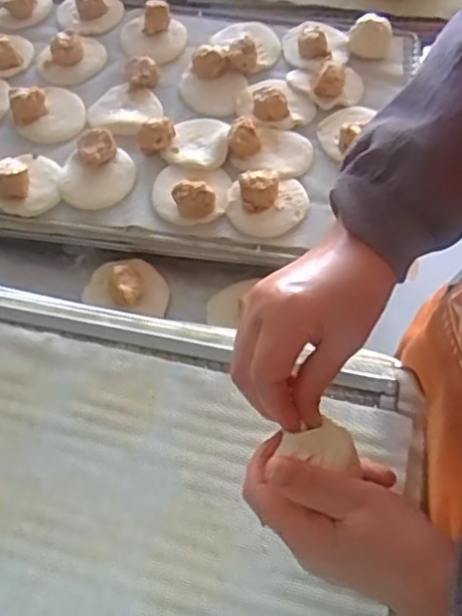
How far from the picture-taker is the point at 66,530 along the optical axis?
518 millimetres

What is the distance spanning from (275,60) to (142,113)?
19.1 cm

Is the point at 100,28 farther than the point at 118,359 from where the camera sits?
Yes

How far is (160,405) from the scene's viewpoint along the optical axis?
0.56m

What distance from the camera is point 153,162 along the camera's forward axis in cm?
77.5

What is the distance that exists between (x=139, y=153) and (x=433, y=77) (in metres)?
0.45

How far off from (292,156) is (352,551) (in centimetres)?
51.3

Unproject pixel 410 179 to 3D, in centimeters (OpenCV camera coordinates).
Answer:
(10.7, -7.7, 39.3)

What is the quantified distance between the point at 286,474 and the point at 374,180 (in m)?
0.18

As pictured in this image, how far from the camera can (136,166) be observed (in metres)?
0.77

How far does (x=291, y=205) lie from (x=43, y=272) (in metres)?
0.29

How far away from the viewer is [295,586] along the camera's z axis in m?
0.49

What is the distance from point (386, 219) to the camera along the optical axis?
0.40m

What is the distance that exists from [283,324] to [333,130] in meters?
0.48

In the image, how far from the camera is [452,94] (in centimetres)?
39.4

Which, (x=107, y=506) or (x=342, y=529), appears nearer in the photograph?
(x=342, y=529)

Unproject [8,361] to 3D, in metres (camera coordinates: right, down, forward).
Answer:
(-0.195, 0.046, 0.590)

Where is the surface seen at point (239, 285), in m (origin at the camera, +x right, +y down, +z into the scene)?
(0.010, -0.025, 0.720)

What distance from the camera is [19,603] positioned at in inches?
19.37

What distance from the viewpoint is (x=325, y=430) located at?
391mm

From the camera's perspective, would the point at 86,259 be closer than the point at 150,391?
No

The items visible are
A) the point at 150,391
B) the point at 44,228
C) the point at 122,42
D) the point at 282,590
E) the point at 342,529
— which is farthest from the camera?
the point at 122,42

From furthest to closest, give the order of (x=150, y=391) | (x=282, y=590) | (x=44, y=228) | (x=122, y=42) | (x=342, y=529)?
(x=122, y=42), (x=44, y=228), (x=150, y=391), (x=282, y=590), (x=342, y=529)
